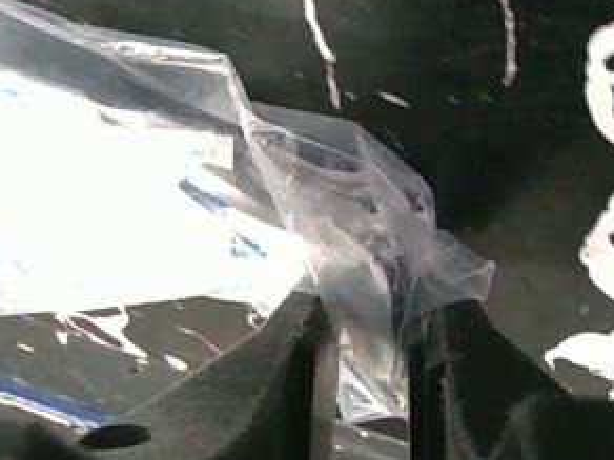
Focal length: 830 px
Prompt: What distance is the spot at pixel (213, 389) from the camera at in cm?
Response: 8.9 cm

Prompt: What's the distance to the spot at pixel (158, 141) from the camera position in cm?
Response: 14.2 cm

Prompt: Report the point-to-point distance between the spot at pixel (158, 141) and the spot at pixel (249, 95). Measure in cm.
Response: 1.7 cm

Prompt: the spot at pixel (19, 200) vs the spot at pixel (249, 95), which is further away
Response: The spot at pixel (19, 200)

